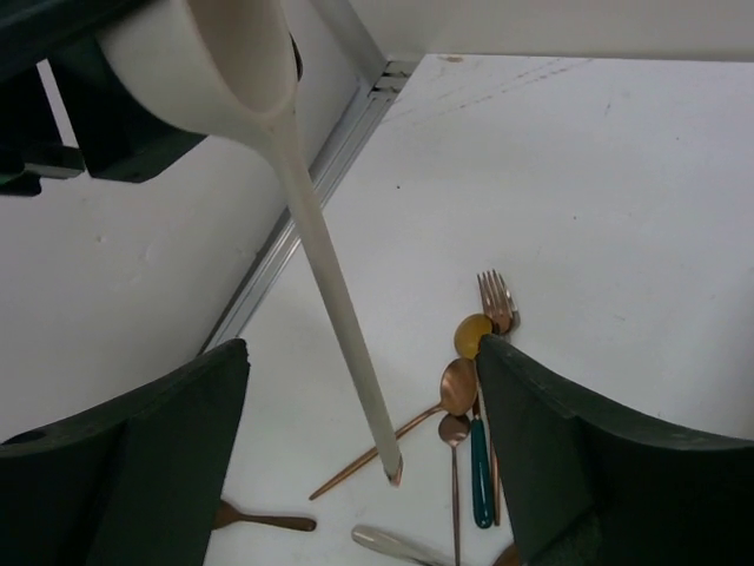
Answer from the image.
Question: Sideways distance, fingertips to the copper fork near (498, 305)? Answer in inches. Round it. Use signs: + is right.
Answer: +5

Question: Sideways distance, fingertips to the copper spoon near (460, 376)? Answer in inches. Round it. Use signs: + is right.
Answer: +3

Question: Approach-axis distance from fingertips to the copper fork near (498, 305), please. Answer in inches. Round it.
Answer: 7

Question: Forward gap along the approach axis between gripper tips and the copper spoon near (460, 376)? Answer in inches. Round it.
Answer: 5

